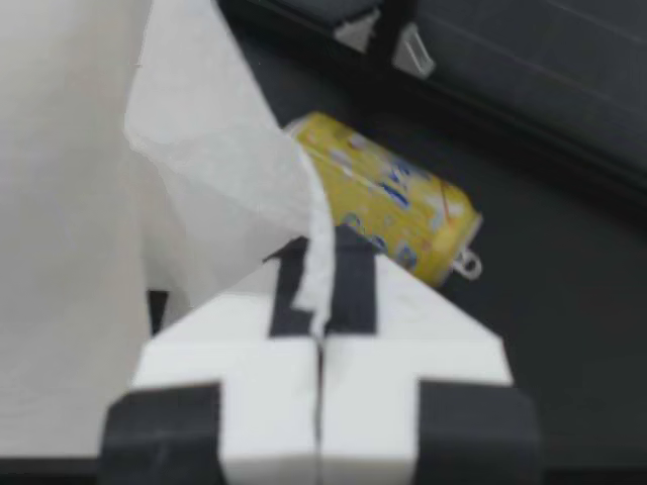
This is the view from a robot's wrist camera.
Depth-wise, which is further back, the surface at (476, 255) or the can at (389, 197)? The surface at (476, 255) is farther.
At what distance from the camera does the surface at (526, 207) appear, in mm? 448 millimeters or so.
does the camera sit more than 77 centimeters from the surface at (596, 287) No
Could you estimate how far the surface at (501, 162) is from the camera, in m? Somewhere near 0.475 meters.
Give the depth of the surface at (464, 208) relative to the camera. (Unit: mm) Roughly 354 millimeters from the viewpoint.
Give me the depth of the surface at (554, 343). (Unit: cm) Looks like 37.7 centimeters.
